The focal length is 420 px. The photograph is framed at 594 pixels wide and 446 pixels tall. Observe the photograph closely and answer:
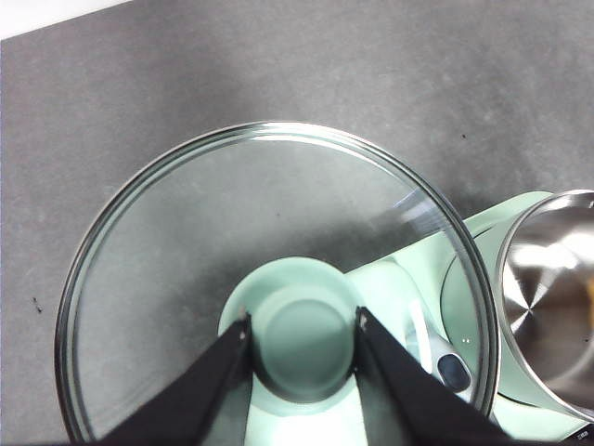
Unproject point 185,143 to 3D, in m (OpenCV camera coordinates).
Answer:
(-0.044, -0.030, 0.156)

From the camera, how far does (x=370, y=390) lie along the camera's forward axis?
92mm

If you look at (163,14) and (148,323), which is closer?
(148,323)

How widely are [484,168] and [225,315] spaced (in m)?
0.41

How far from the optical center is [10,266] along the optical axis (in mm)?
387

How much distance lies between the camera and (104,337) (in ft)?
1.23

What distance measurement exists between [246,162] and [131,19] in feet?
0.68

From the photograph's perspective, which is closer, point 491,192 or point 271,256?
point 271,256

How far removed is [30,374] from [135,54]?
0.33 metres

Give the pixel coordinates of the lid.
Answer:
(232, 232)

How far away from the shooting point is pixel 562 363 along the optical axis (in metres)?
0.36

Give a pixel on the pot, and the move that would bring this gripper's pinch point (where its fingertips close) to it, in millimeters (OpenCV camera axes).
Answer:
(552,297), offset (217, 36, 248)

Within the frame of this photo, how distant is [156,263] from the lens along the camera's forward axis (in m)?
0.40

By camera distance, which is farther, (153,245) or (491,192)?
(491,192)

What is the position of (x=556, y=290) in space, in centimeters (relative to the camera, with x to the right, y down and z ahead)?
(22.0, 5.8, 37.0)

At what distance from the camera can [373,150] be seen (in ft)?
0.54

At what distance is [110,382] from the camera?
0.37 meters

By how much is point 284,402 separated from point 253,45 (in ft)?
1.45

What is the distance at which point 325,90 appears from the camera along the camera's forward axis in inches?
18.27
